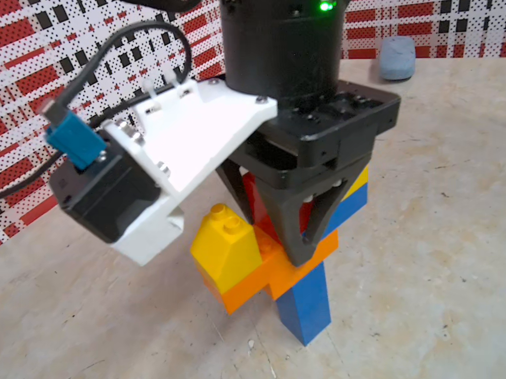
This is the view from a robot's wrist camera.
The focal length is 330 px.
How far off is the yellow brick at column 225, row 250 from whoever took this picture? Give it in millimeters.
approximately 180 mm
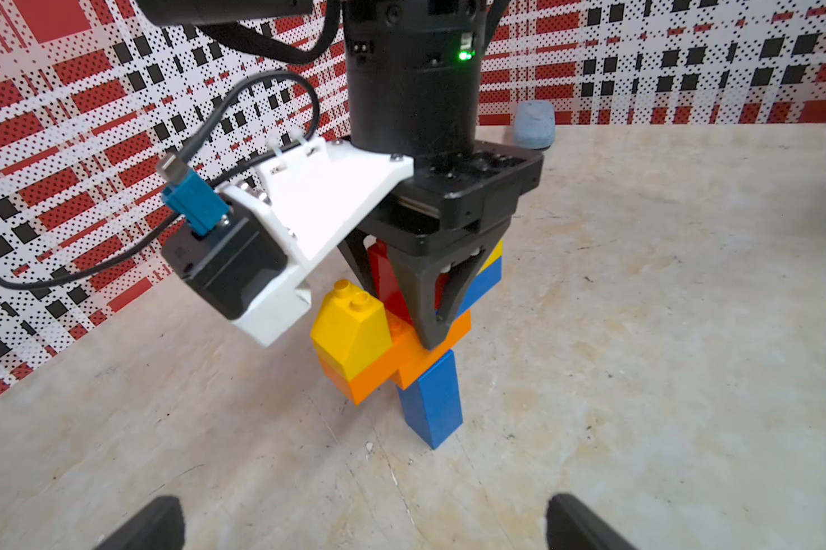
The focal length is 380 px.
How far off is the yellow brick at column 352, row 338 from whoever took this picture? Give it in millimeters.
approximately 183 mm
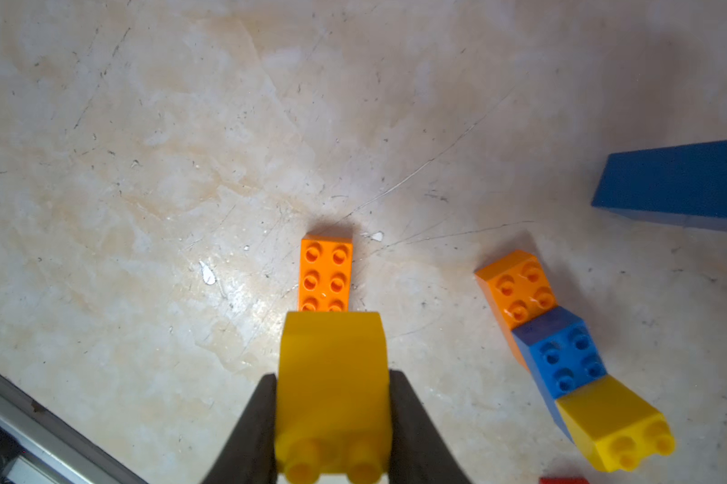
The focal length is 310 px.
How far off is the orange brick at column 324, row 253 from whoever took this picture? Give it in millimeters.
approximately 186 mm
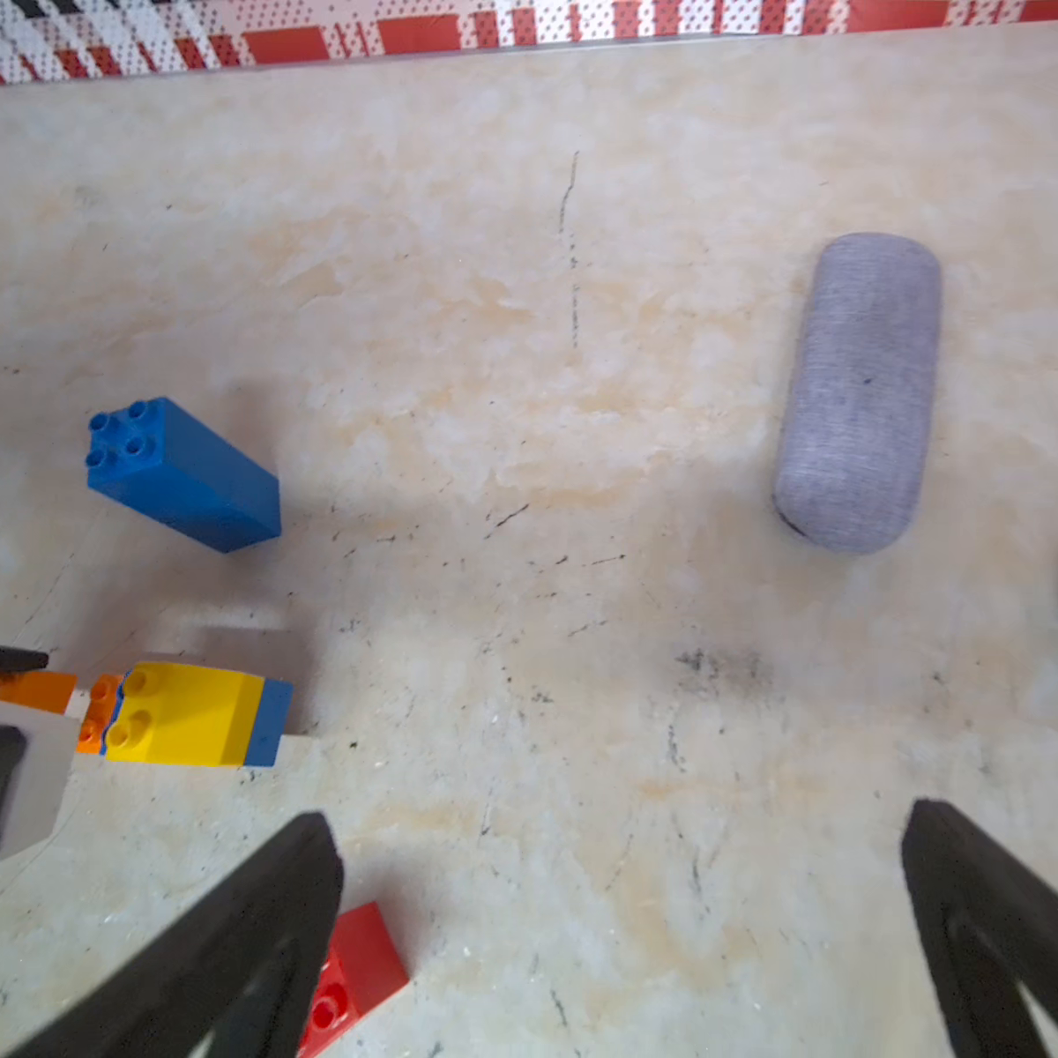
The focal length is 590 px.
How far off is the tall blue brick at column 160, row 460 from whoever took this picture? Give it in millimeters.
approximately 243 mm
